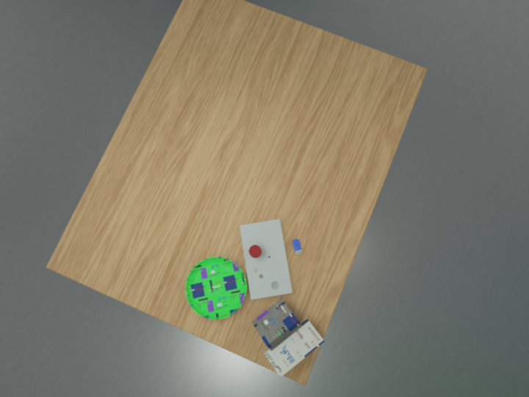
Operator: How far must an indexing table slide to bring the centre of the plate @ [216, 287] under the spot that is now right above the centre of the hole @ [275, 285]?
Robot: approximately 13.8 centimetres
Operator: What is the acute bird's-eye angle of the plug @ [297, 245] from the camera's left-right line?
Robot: approximately 76°
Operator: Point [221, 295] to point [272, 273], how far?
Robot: approximately 13.0 centimetres
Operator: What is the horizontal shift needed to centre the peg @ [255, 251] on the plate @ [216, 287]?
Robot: approximately 12.4 centimetres
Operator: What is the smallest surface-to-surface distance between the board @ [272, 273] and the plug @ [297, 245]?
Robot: approximately 2.0 centimetres
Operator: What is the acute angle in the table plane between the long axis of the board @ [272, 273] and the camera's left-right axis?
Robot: approximately 81°
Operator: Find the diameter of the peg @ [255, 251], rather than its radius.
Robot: approximately 2.9 centimetres
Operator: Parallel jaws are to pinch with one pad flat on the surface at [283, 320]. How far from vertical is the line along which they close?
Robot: approximately 39°
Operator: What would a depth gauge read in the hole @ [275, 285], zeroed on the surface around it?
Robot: approximately 0.8 centimetres
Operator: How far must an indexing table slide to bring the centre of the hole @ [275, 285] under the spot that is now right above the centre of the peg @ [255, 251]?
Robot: approximately 9.0 centimetres
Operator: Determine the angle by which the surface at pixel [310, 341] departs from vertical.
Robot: approximately 90°
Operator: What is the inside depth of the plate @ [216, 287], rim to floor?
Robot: approximately 1.0 centimetres
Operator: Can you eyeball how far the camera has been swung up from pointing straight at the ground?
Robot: approximately 11°
